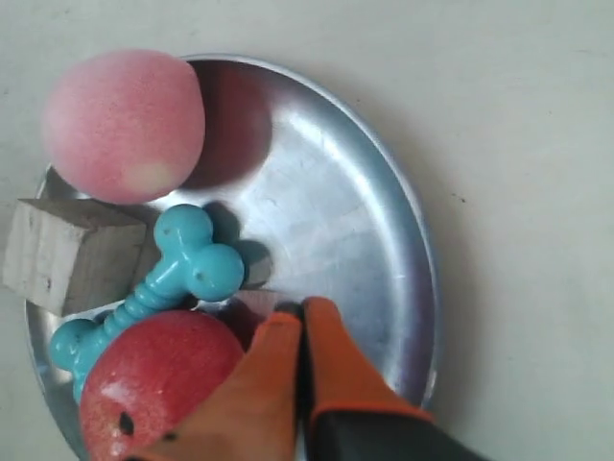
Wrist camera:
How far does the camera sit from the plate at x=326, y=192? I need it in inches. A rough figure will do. 9 inches.
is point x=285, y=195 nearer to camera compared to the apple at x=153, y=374 No.
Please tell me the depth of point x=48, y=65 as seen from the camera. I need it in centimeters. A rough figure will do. 32 centimeters.
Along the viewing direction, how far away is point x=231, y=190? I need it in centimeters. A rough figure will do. 27 centimeters.
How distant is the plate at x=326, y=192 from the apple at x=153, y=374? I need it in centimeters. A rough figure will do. 12 centimeters.
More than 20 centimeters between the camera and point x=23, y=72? Yes.
